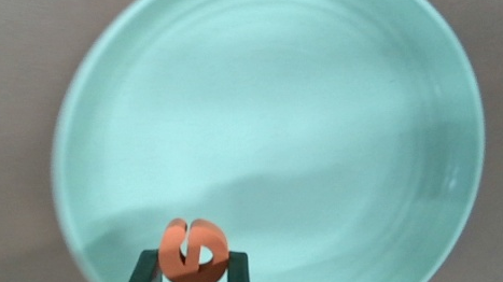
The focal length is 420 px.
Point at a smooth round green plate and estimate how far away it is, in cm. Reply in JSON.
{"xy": [281, 96], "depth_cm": 20.2}
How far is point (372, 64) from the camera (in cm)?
19.9
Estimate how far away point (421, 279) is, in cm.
21.5
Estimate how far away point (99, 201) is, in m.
0.193
